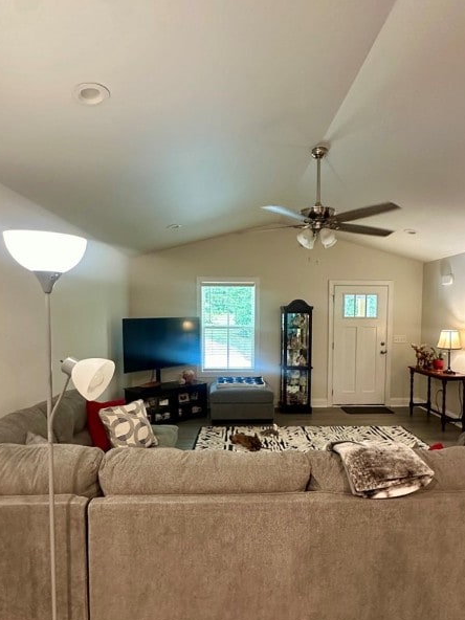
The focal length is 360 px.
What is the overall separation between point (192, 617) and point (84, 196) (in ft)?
9.27

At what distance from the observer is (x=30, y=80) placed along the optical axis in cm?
161

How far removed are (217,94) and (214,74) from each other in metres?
0.16

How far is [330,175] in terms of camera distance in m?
3.63

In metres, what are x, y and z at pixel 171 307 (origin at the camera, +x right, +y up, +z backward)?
(-0.98, 0.02, -5.85)

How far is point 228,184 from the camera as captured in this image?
3.37 metres

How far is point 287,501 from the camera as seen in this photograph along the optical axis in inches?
52.6

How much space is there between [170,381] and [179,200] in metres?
3.06

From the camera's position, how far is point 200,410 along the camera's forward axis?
5304 mm

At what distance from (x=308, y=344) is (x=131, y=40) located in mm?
4622

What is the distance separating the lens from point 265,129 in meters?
2.44

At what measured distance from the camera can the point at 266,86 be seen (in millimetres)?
1948

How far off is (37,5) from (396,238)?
4888 mm

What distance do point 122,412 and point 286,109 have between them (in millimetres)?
2409

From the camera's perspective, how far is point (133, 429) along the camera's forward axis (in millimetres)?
2726

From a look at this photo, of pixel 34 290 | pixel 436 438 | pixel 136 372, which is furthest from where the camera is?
pixel 136 372

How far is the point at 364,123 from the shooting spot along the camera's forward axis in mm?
2622

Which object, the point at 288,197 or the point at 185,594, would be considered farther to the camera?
the point at 288,197

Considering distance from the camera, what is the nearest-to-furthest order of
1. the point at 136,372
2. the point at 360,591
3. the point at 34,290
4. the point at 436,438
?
the point at 360,591, the point at 34,290, the point at 436,438, the point at 136,372

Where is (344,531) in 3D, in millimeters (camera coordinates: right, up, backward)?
(431, -856, -1309)

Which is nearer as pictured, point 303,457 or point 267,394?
point 303,457

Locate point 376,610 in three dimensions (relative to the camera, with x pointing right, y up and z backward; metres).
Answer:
(0.57, -1.18, -1.31)

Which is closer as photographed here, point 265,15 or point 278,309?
point 265,15
